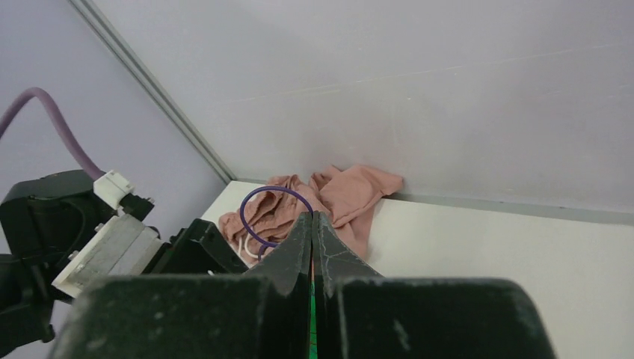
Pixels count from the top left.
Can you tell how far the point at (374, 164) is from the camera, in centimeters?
The point at (374, 164) sits about 61 centimeters away.
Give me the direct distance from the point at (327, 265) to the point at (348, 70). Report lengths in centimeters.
Somewhere around 44 centimeters.
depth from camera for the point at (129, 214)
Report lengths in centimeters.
About 20 centimeters.
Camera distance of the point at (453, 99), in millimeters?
About 434 millimeters from the camera.
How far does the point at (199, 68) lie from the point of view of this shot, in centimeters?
Maybe 66 centimeters.
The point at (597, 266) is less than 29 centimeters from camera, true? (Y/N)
N
